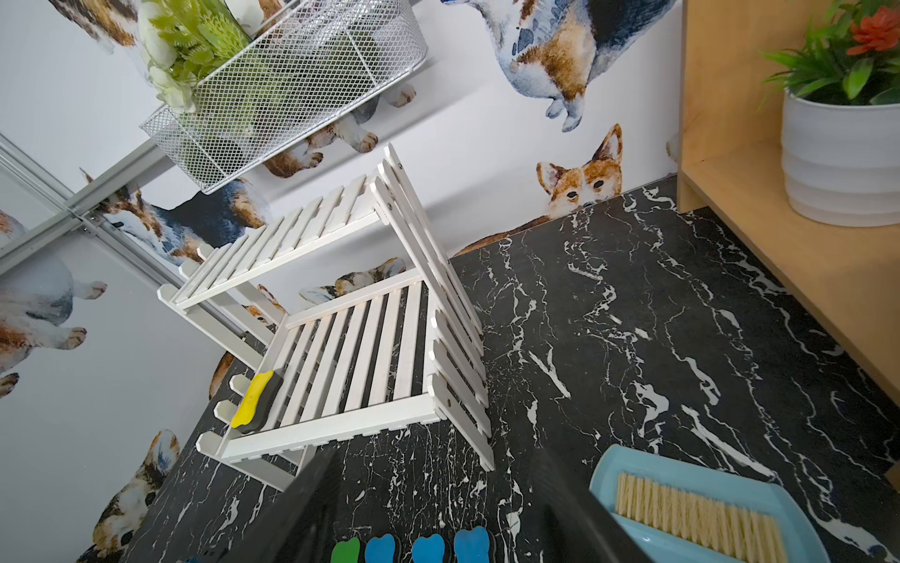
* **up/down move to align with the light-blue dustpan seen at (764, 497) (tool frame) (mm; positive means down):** 168
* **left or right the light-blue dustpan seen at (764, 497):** right
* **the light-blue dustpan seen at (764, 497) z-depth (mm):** 254
